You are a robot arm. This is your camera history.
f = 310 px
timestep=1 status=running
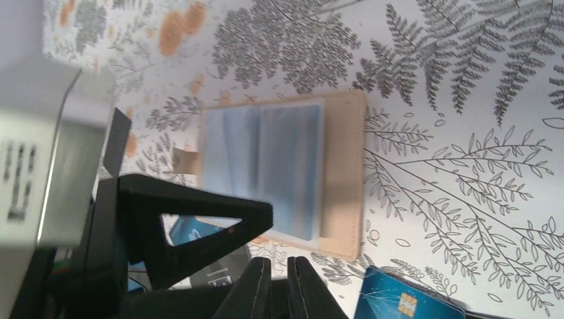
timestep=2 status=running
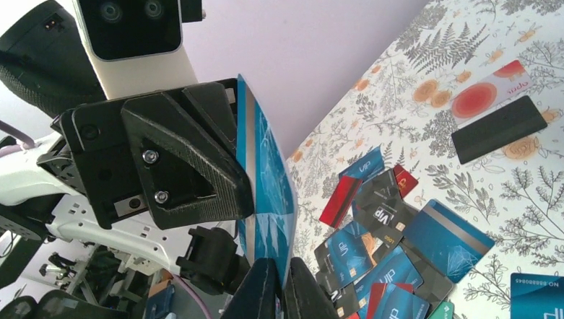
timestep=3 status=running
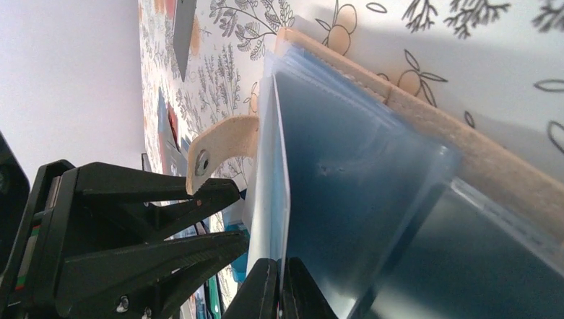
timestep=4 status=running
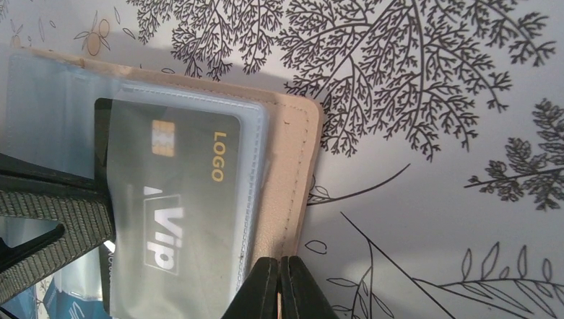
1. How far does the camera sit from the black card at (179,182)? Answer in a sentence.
I'd estimate 98 millimeters.
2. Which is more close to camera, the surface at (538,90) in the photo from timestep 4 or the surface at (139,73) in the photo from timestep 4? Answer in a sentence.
That's the surface at (538,90) in the photo from timestep 4.
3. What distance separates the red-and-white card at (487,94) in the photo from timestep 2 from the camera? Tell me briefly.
Somewhere near 381 millimeters.
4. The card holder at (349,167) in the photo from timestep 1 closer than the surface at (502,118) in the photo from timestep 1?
No.
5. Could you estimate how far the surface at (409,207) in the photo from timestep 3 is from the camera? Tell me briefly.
76 millimeters.
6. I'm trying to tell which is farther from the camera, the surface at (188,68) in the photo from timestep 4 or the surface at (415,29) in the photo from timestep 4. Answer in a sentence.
The surface at (188,68) in the photo from timestep 4 is further.
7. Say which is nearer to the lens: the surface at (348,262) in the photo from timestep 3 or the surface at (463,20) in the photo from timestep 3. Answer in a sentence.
The surface at (463,20) in the photo from timestep 3 is closer to the camera.
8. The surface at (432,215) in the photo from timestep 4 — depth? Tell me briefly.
Close to 75 millimeters.
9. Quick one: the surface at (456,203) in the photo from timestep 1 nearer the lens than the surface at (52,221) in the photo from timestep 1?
No.
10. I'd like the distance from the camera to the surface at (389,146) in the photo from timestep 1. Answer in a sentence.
I'd estimate 181 millimeters.
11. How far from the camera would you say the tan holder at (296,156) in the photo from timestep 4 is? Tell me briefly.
Roughly 87 millimeters from the viewpoint.
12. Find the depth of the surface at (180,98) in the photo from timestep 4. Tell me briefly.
95 millimeters or so.
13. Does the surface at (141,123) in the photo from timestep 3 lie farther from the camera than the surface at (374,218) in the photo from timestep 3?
Yes.
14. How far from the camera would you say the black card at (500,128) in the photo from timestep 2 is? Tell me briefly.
About 343 millimeters.
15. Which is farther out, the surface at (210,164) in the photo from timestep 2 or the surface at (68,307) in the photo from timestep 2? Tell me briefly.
The surface at (68,307) in the photo from timestep 2.
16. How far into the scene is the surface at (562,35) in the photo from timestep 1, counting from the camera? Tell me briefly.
135 millimeters.
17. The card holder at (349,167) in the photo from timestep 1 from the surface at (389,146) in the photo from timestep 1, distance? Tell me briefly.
~27 millimeters
